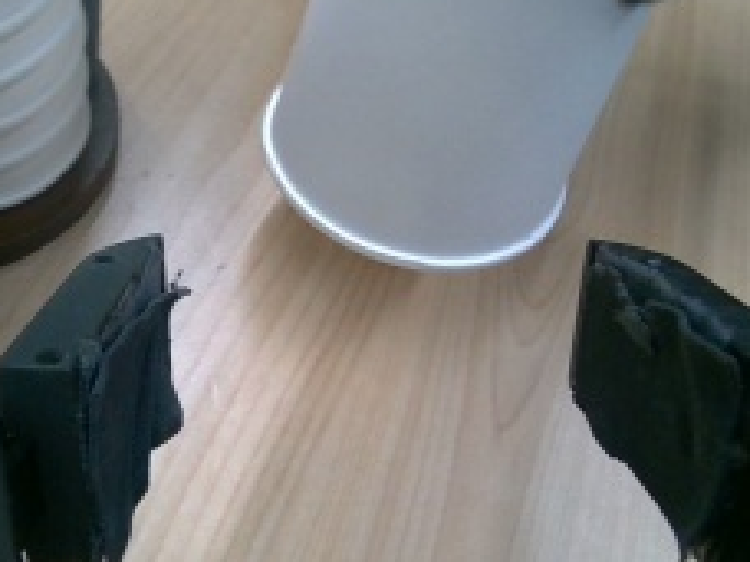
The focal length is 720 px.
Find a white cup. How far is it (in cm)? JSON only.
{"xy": [468, 34], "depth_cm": 14.0}
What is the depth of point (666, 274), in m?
0.088
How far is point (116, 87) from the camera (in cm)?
24.6
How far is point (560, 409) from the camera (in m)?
0.214
